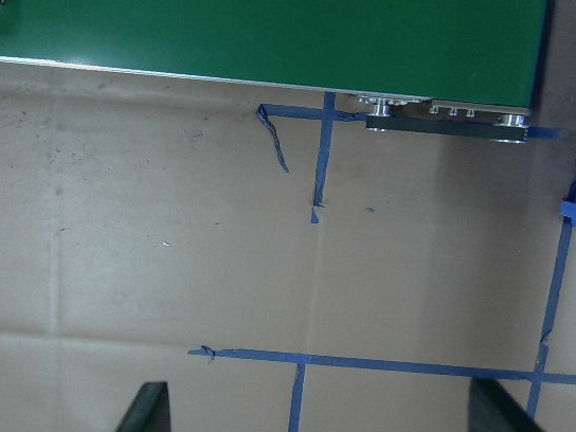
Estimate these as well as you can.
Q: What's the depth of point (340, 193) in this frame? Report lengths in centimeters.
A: It's about 46.4 centimeters away.
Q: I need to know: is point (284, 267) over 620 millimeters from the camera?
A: Nope.
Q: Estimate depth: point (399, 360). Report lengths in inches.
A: I'd say 19.4 inches.
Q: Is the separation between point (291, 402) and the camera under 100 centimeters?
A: Yep.
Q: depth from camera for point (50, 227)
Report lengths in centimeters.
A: The camera is 46.5 centimeters from point (50, 227).
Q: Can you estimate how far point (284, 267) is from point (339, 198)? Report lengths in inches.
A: Roughly 3.3 inches in a straight line.
